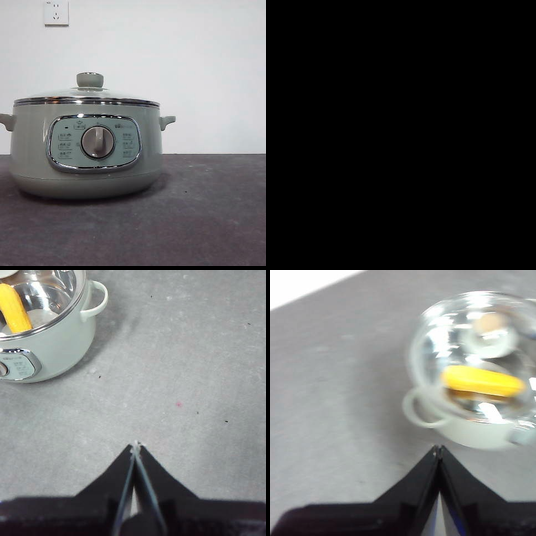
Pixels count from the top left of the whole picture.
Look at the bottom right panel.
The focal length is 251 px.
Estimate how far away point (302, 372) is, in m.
0.570
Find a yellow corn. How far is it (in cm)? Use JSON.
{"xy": [484, 381], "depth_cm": 41.8}
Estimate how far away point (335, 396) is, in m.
0.535
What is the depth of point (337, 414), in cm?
51.5
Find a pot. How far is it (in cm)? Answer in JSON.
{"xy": [479, 431], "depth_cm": 36.3}
